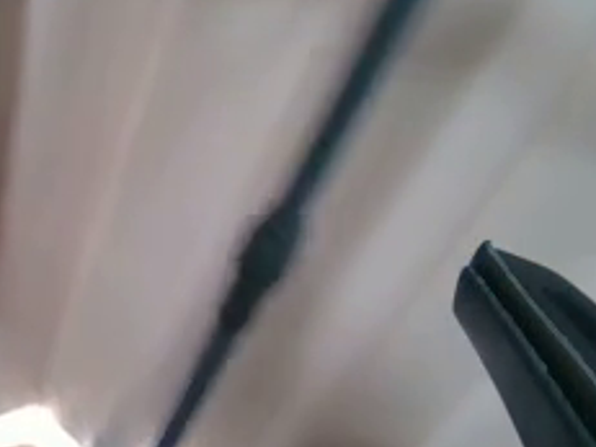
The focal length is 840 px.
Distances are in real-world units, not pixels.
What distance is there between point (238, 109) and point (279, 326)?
27.4 centimetres

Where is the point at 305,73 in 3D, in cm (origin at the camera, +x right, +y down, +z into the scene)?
(0.2, -11.8, 70.3)

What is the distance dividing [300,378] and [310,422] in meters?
0.09

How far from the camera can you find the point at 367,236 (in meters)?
0.81

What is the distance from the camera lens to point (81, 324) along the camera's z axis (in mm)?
940

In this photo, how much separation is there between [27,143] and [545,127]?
0.44 meters

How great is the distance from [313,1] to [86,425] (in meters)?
0.67

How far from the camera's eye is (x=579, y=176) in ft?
2.48

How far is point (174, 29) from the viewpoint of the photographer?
0.69 meters

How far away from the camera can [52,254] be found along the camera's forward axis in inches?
34.16

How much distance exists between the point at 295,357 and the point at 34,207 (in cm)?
33.0

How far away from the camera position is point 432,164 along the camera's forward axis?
0.75 m

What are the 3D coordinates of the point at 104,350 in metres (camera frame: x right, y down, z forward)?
(-0.228, 0.149, 0.967)

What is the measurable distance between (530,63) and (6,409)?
30.83 inches

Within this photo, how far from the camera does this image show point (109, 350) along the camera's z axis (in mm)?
965

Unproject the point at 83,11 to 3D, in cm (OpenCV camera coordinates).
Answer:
(-17.4, -17.3, 67.9)

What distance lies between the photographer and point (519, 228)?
2.615 ft

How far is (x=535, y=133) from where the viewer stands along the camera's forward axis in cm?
73.0
